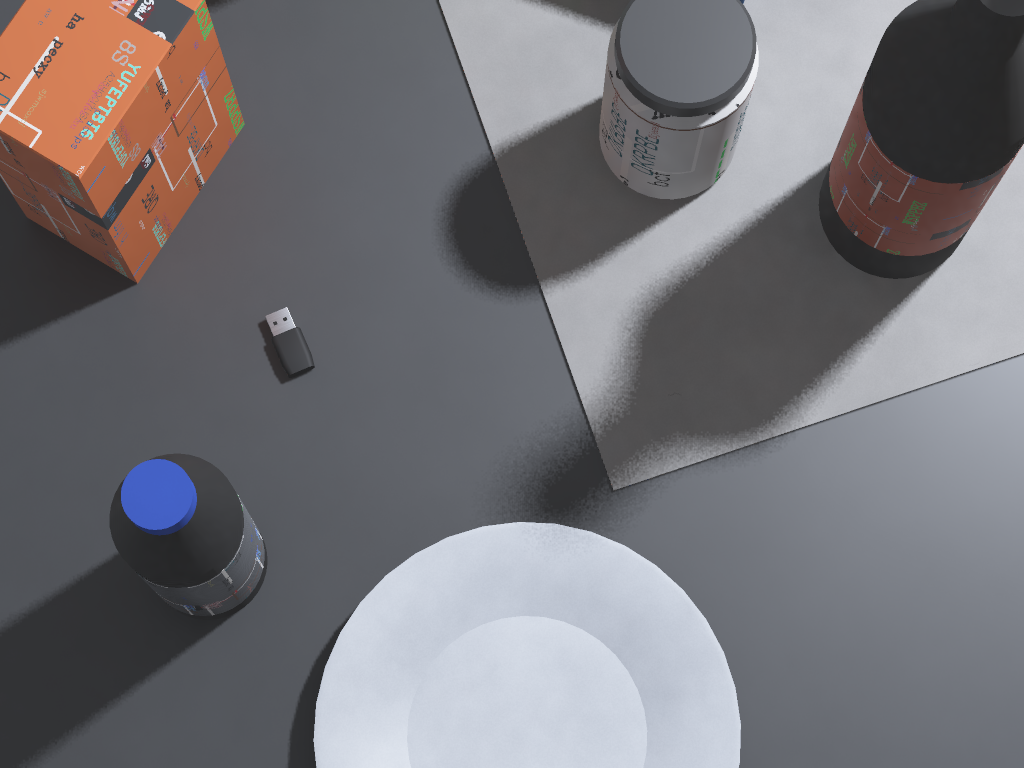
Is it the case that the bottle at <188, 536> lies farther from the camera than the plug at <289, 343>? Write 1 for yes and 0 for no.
0
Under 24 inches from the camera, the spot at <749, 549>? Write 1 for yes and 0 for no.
0
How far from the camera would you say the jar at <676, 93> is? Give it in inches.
41.6 inches
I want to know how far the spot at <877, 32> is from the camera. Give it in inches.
47.3 inches
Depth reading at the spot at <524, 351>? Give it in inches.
45.8 inches
